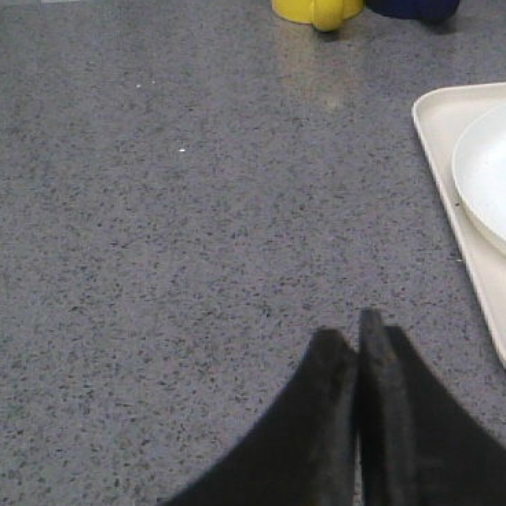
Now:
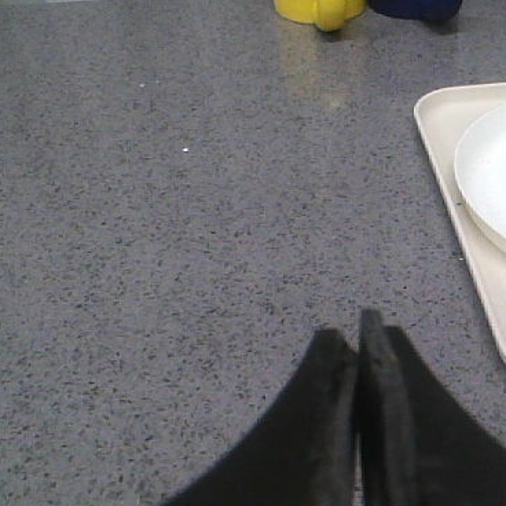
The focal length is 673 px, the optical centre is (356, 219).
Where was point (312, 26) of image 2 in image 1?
[310, 26]
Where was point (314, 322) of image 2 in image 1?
[311, 324]
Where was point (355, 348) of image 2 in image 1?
[354, 349]
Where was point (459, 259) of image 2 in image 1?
[458, 260]
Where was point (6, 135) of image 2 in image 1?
[1, 136]
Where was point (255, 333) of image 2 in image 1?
[251, 336]
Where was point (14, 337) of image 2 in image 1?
[9, 340]
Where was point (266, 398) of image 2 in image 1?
[262, 401]
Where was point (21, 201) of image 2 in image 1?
[16, 203]
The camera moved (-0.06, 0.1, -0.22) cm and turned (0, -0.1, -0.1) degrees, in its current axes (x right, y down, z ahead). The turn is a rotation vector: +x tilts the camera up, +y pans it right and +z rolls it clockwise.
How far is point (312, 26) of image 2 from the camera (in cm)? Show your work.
Match in image 1: (310, 26)
Lens distortion: small
With the camera's turn undone = (310, 26) rotated by (0, 0.1, 0.1) degrees = (312, 26)
Shift in x = 312 - 312 = 0 px, too small to triangulate
Depth ≈ 59.8 cm
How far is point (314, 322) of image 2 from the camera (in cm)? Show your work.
Match in image 1: (311, 324)
Lens distortion: small
With the camera's turn undone = (311, 324) rotated by (0, 0.1, 0.1) degrees = (312, 324)
Shift in x = 312 - 314 = -2 px, too small to triangulate
Depth ≈ 32.8 cm
